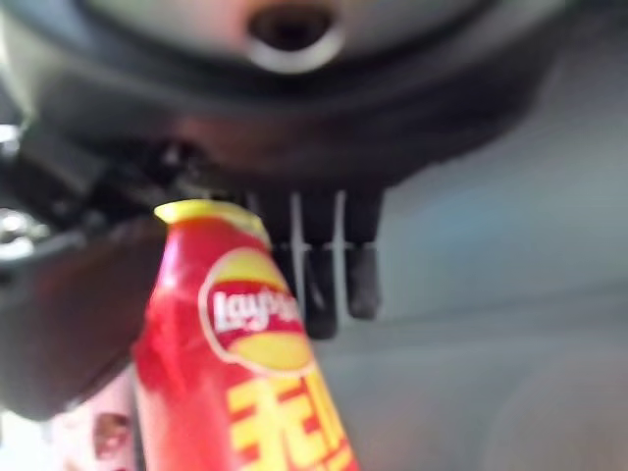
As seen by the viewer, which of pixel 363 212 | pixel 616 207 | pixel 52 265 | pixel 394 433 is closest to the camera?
pixel 52 265

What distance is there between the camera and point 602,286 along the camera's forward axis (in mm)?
309

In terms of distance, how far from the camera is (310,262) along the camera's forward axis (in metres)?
0.125

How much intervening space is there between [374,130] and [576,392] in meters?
0.411

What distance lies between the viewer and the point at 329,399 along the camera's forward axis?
95 mm

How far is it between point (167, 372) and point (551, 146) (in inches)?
17.04

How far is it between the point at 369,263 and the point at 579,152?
35.5 centimetres

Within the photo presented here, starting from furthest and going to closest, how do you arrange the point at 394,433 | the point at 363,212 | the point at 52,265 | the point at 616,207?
the point at 394,433
the point at 616,207
the point at 363,212
the point at 52,265

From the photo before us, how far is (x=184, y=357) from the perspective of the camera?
0.262 ft

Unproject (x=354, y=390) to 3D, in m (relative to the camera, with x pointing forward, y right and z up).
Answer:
(0.455, 0.065, -0.221)

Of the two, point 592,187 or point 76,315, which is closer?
point 76,315

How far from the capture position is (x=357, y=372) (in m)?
0.455

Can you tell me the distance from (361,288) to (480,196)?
0.329m

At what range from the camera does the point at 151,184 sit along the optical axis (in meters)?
0.071

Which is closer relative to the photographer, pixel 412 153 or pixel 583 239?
pixel 412 153

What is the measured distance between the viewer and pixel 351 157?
0.068 metres

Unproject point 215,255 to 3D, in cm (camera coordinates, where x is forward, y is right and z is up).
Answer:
(9.1, -3.0, -0.3)

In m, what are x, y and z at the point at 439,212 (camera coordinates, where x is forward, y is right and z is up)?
(0.403, 0.172, 0.046)

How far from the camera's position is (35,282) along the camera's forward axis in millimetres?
61

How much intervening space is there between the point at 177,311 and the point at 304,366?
4.0 centimetres

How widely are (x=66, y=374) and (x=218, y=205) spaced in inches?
2.35

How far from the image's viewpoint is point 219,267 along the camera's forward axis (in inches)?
3.53

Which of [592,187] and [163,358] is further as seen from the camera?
[592,187]
